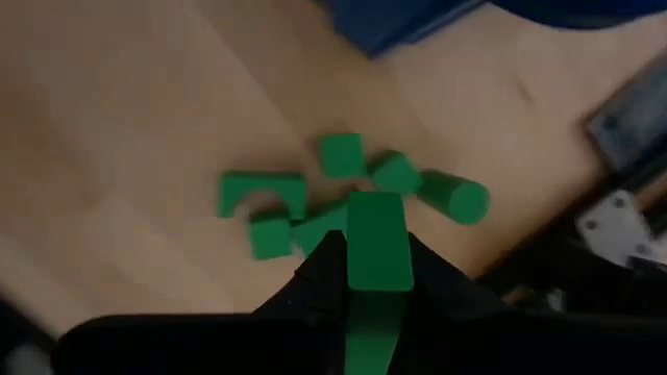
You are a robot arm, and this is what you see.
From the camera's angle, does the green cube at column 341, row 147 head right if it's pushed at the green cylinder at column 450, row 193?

yes

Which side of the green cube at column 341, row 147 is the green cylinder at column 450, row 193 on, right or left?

right

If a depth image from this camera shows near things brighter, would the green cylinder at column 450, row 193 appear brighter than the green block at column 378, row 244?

no

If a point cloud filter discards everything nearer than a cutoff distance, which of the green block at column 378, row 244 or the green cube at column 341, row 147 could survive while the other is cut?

the green cube

